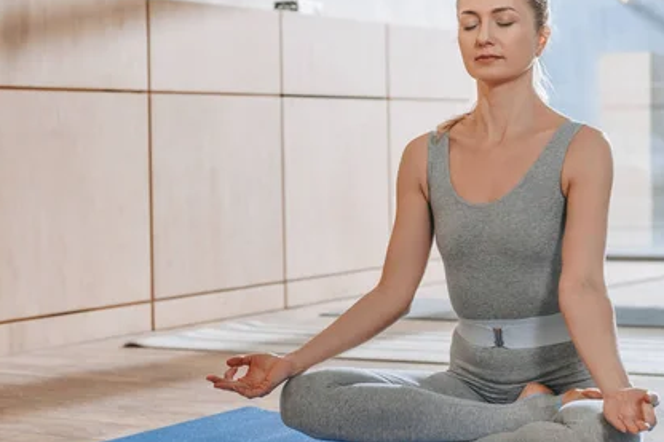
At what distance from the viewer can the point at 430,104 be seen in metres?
6.11

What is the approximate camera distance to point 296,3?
524cm

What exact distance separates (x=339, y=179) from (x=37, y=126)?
1.65 m

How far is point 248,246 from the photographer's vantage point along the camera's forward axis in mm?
4981

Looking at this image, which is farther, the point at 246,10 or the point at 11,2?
the point at 246,10

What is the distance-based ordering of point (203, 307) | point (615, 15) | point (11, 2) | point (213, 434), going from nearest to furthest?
point (213, 434) → point (11, 2) → point (203, 307) → point (615, 15)

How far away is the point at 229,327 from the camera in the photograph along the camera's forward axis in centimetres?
450

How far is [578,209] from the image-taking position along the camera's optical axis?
2198 millimetres

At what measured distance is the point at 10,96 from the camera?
4015mm

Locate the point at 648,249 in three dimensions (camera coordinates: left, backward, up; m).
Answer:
(-1.51, -6.76, -0.14)

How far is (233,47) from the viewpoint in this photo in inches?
193

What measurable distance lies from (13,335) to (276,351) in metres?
0.75

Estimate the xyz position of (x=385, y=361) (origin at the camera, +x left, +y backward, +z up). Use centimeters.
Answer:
(-14, -374, -37)

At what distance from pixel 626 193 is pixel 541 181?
4.64 meters

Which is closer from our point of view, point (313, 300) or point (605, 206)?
point (605, 206)

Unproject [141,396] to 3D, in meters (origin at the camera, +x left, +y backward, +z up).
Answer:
(0.43, -3.23, -0.40)

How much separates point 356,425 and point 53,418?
96 cm

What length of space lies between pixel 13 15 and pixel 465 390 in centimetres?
221

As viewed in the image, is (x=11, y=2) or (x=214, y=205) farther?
(x=214, y=205)

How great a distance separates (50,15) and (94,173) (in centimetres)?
50

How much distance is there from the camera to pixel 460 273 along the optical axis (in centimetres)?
234

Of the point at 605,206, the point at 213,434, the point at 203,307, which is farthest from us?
the point at 203,307

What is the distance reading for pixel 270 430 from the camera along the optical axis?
2706 mm
